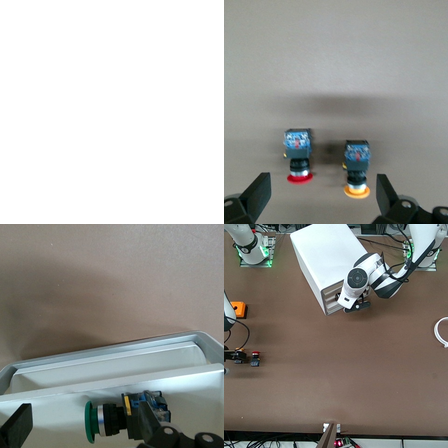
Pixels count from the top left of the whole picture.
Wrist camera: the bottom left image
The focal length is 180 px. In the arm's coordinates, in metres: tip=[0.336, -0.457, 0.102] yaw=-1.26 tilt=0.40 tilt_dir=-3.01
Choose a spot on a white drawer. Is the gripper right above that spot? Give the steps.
White drawer: pixel (87, 385)
Going straight down, the gripper lands at: (88, 392)
Error right in the image ≈ -0.002 m
Error up in the image ≈ 0.003 m
Image right, in the arm's axes = (cos(yaw), sin(yaw)) = (cos(-1.26), sin(-1.26)) = (0.306, -0.952)
Image up, in the arm's axes = (-sin(yaw), cos(yaw)) = (0.952, 0.306)
Move = error right × image right + error up × image up = -0.002 × (0.306, -0.952) + 0.003 × (0.952, 0.306) = (0.002, 0.003) m
Target = tip + move = (0.336, -0.457) + (0.002, 0.003) = (0.338, -0.454) m
Distance to move = √(0.002² + 0.003²) = 0.004 m
Lined up (within 0.02 m)? 0.004 < 0.02, so yes
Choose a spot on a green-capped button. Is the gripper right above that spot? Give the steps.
Green-capped button: pixel (108, 420)
Going straight down, the gripper lands at: (88, 392)
Error right in the image ≈ 0.019 m
Error up in the image ≈ -0.008 m
Image right, in the arm's axes = (cos(yaw), sin(yaw)) = (cos(-1.26), sin(-1.26)) = (0.306, -0.952)
Image up, in the arm's axes = (-sin(yaw), cos(yaw)) = (0.952, 0.306)
Move = error right × image right + error up × image up = 0.019 × (0.306, -0.952) + (-0.008) × (0.952, 0.306) = (-0.002, -0.021) m
Target = tip + move = (0.336, -0.457) + (-0.002, -0.021) = (0.334, -0.478) m
Distance to move = √((-0.002)² + (-0.021)²) = 0.021 m
Lined up (within 0.02 m)? 0.021 ≥ 0.02, so no
